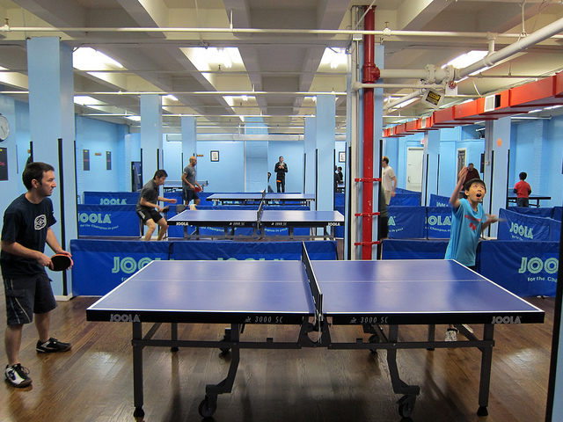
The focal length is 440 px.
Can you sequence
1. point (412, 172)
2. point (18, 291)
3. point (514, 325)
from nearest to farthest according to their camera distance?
point (18, 291) < point (514, 325) < point (412, 172)

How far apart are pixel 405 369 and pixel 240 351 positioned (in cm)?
166

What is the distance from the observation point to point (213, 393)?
3314 mm

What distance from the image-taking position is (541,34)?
4.75m

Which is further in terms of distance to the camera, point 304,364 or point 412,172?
point 412,172

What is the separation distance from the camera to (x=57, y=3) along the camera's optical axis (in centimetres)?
575

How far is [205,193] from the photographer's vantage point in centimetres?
1445

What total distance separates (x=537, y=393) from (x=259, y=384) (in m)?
2.39

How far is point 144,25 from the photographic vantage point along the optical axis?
6125 millimetres

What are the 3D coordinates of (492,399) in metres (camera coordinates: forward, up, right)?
(3.64, -1.57, 1.76)

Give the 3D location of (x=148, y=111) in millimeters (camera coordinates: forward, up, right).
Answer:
(11695, 2677, -3574)

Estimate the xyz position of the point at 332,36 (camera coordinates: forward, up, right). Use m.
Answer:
(6.61, 2.65, 0.77)

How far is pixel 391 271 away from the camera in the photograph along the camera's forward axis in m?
4.01

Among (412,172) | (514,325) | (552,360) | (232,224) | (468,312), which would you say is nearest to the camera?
(552,360)

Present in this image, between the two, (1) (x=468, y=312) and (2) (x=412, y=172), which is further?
(2) (x=412, y=172)

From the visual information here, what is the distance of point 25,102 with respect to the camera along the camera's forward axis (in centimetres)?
1348

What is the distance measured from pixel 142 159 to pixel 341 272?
906cm

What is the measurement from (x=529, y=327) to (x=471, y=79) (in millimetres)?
7537

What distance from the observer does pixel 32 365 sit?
417 centimetres

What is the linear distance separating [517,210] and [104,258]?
8.60 m

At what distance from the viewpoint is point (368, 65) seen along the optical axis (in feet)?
21.6

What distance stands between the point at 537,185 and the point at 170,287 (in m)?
17.8

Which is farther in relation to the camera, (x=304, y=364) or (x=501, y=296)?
(x=304, y=364)
